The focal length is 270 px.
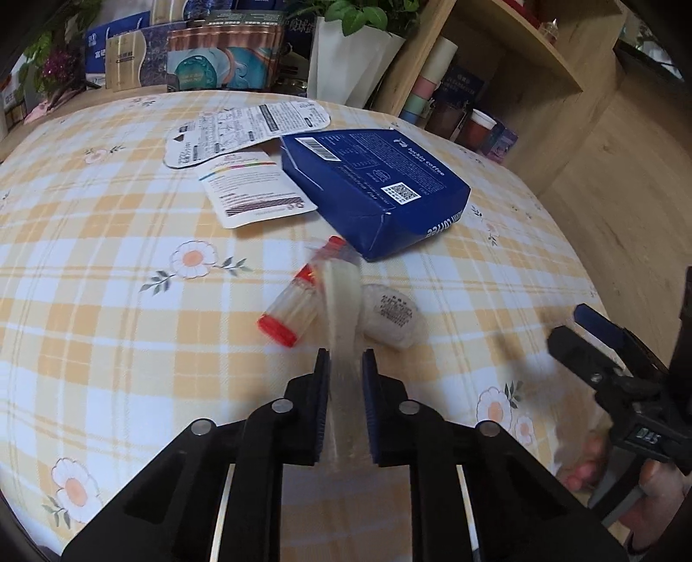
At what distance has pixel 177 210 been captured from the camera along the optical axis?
0.16 m

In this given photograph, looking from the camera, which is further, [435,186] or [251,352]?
[435,186]

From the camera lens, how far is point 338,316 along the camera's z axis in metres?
0.14

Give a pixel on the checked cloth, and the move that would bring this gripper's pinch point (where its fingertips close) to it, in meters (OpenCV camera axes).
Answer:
(129, 303), offset (-0.124, -0.026, -0.013)

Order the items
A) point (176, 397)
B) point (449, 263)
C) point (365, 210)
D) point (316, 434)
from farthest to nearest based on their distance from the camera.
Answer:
point (449, 263) → point (365, 210) → point (176, 397) → point (316, 434)

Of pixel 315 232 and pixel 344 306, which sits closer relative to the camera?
pixel 344 306

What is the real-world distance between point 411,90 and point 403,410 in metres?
0.56

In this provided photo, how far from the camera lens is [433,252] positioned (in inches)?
8.78

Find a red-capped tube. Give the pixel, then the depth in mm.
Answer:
(287, 311), 142 mm

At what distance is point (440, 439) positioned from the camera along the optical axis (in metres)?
0.06

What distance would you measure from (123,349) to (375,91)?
0.60 metres

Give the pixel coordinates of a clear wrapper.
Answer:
(341, 303)

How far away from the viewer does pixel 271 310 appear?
5.54 inches

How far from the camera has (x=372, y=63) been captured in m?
0.35

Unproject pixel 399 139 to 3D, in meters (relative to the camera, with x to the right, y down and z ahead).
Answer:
(0.058, -0.155, 0.245)

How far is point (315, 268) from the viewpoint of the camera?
0.16 metres

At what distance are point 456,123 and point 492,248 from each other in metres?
0.43

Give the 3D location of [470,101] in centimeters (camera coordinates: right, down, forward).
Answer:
(39.7, -58.7, 61.7)

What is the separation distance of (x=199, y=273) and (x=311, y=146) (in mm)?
122

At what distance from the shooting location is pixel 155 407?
9.6 cm
